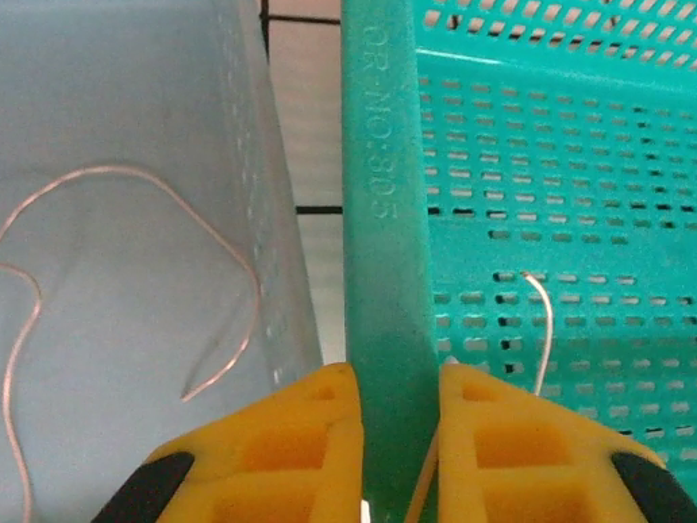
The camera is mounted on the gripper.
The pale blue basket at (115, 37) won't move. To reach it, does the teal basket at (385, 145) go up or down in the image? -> up
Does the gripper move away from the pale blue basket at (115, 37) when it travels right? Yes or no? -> Yes
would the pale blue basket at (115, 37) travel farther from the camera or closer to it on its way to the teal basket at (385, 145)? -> closer
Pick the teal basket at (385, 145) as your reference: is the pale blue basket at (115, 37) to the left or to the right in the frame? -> left
